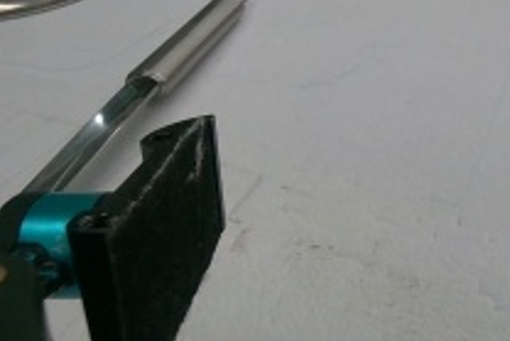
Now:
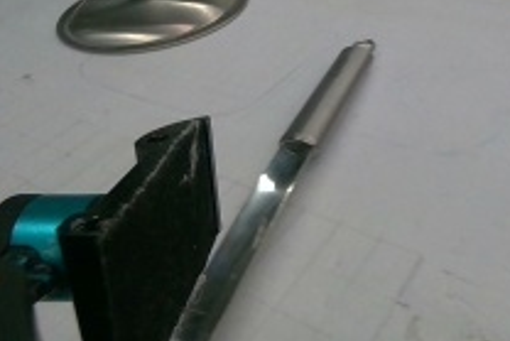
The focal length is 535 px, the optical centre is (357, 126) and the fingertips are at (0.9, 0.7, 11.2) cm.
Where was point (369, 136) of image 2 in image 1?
[228, 74]
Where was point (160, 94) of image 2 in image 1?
[18, 55]
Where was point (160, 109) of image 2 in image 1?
[15, 68]
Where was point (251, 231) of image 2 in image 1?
[74, 161]
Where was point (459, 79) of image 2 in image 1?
[331, 23]
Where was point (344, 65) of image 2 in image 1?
[210, 12]
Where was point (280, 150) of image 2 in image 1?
[124, 88]
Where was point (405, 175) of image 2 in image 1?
[259, 106]
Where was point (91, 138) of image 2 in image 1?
out of view
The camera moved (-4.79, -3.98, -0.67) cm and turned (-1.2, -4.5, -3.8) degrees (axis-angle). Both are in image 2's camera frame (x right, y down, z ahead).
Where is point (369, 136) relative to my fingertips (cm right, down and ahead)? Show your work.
In image 1: (228, 74)
Lens distortion: small
Without the rotation = (228, 74) rotated by (1.2, 4.5, 3.8) degrees = (275, 57)
Parallax in x = 275 − 369 = -94 px
Pixels from centre = 275 − 357 = -82 px
Depth = (focal length × move right − pixels from centre × move ahead) / parallax = (535 × (-4.79) − (-82) × (-0.67)) / (-94) = (-2562.65 − 54.94) / (-94) = -2617.59 / (-94) = 27.8 cm
Right of the camera = (x − centre x) × depth / focal length = (369 − 357) × 27.8 / 535 = 0.6 cm
Down from the camera = (y − centre y) × depth / focal length = (136 − 126) × 27.8 / 535 = 0.5 cm
Offset = (right, down, depth) − fingertips = (0.6, 0.5, 27.8) − (0.9, 0.7, 11.2) = (-0.3, -0.2, 16.6) cm
Between the fingers? no
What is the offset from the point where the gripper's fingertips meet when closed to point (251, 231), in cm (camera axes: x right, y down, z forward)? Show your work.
In image 1: (74, 161)
Lens distortion: small
Without the rotation = (74, 161) rotated by (1.2, 4.5, 3.8) degrees = (125, 132)
Parallax in x = 125 − 251 = -126 px
Pixels from centre = 125 − 357 = -232 px
Depth = (focal length × move right − pixels from centre × move ahead) / parallax = (535 × (-4.79) − (-232) × (-0.67)) / (-126) = (-2562.65 − 155.44) / (-126) = -2718.09 / (-126) = 21.6 cm
Right of the camera = (x − centre x) × depth / focal length = (251 − 357) × 21.6 / 535 = -4.3 cm
Down from the camera = (y − centre y) × depth / focal length = (231 − 126) × 21.6 / 535 = 4.2 cm
Offset = (right, down, depth) − fingertips = (-4.3, 4.2, 21.6) − (0.9, 0.7, 11.2) = (-5.2, 3.5, 10.4) cm
Between the fingers? no
